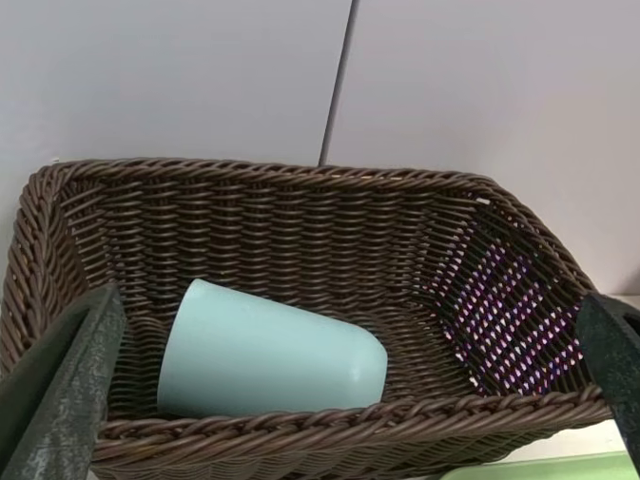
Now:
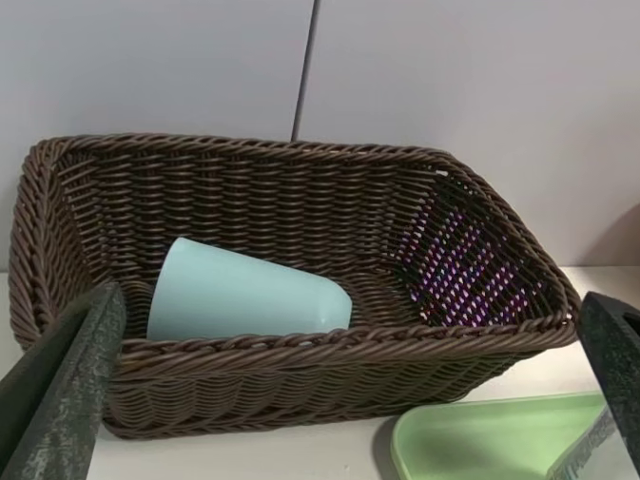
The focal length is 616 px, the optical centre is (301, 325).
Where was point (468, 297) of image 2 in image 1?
[511, 341]
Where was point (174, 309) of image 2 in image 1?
[189, 367]
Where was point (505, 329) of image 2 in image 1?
[564, 397]
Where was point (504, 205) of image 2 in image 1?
[554, 242]
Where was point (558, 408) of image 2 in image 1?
[610, 467]
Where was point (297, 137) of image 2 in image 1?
[325, 161]
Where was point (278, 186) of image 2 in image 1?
[303, 216]
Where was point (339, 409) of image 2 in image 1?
[369, 473]
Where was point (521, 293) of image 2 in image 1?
[575, 344]
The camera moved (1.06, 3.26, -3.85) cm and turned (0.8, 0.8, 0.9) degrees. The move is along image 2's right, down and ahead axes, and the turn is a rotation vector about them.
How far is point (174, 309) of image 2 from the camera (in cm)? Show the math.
In image 1: (189, 367)
Lens distortion: small
With the camera's turn undone = (189, 367) rotated by (-0.8, -0.8, -0.9) degrees = (181, 378)
Disparity in y = 378 - 309 = 69 px
Pixels from centre = 378 - 325 = 53 px
Depth = (focal length * move down - pixels from centre * move ahead) / disparity = (616 * 3.26 - 53 * (-3.85)) / 69 = (2008.16 - (-204.05)) / 69 = 2212.21 / 69 = 32.1 cm
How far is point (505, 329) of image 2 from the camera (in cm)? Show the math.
In image 1: (564, 397)
Lens distortion: small
With the camera's turn undone = (564, 397) rotated by (-0.8, -0.8, -0.9) degrees = (555, 401)
Disparity in y = 401 - 329 = 72 px
Pixels from centre = 401 - 325 = 76 px
Depth = (focal length * move down - pixels from centre * move ahead) / disparity = (616 * 3.26 - 76 * (-3.85)) / 72 = (2008.16 - (-292.6)) / 72 = 2300.76 / 72 = 32.0 cm
